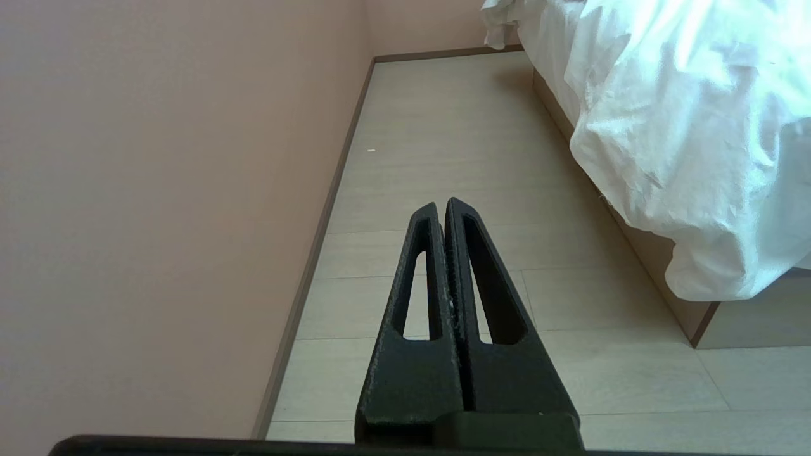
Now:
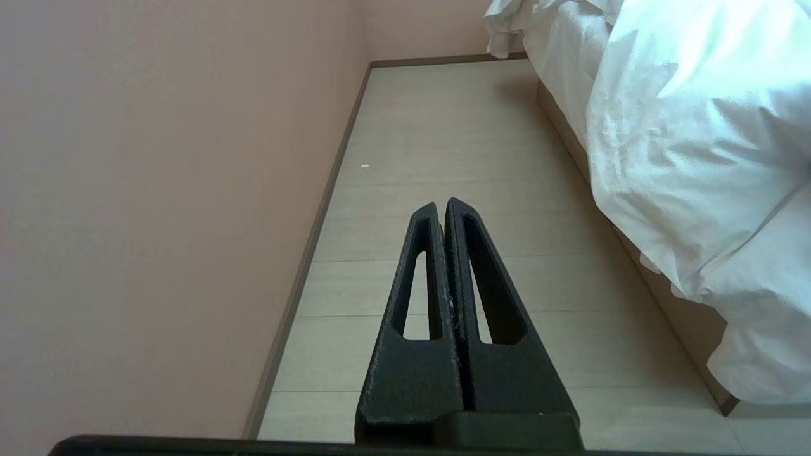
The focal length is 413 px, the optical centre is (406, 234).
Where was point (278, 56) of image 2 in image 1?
[294, 45]
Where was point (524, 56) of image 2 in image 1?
[520, 47]
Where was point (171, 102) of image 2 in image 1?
[213, 77]
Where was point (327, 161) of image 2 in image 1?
[337, 146]
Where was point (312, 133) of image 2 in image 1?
[323, 118]
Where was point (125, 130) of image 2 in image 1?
[181, 96]
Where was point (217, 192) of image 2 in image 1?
[248, 157]
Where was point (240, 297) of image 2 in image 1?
[267, 251]
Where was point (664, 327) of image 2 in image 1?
[644, 280]
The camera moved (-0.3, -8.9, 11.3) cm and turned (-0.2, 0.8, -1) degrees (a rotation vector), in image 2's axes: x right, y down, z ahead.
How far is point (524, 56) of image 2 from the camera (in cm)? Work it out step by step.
Same point in image 1: (520, 47)
Lens distortion: small
With the camera's turn undone = (520, 47) rotated by (0.2, -0.8, 1) degrees = (517, 48)
Shift in y = 48 - 56 = -8 px, too small to triangulate
Depth by eye ~ 230.8 cm
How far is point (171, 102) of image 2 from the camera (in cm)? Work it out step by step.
Same point in image 1: (213, 77)
Lens distortion: small
With the camera's turn undone = (213, 77) rotated by (0.2, -0.8, 1) degrees = (208, 71)
Shift in x = 208 - 171 = 37 px
Pixels from centre = 208 - 406 = -198 px
Depth = (focal length * move right - pixels from centre * move ahead) / shift = (413 * (-0.3) - (-198) * 11.3) / 37 = (-123.9 - (-2237.4)) / 37 = 2113.5 / 37 = 57.1 cm
